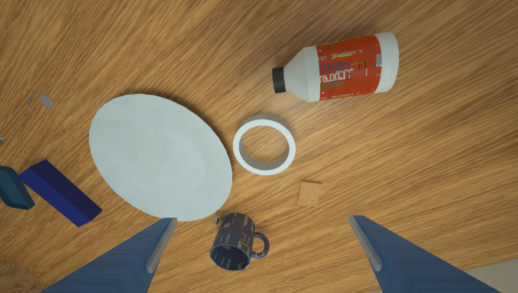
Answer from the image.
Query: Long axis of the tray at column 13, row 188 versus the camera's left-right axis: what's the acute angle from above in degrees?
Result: 86
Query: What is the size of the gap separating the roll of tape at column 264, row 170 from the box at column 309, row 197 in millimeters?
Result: 44
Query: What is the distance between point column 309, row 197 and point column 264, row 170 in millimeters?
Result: 100
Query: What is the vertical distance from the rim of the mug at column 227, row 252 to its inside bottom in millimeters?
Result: 71
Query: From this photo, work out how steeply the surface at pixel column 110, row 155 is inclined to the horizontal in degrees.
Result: 19
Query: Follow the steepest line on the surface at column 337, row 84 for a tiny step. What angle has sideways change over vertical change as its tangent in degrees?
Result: 73
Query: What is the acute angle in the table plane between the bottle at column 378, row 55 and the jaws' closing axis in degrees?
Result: 9
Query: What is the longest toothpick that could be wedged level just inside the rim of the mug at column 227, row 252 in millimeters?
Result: 69
